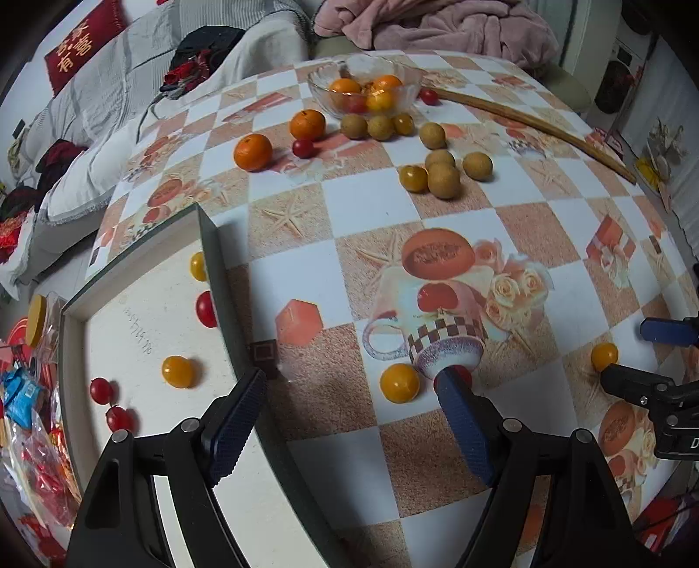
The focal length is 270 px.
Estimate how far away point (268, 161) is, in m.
0.225
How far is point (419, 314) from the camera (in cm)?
16.2
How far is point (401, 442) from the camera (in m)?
0.135
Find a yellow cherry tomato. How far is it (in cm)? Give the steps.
Position in the image: (399, 382)
Edge pixels: (379, 383), (420, 383)
Span in pixels = 420 - 379 = 41 px
Physical span ≈ 2.2 cm
Distance from the camera = focal length × physical span / span in pixels = 270 × 2.2 / 41 = 14.5 cm
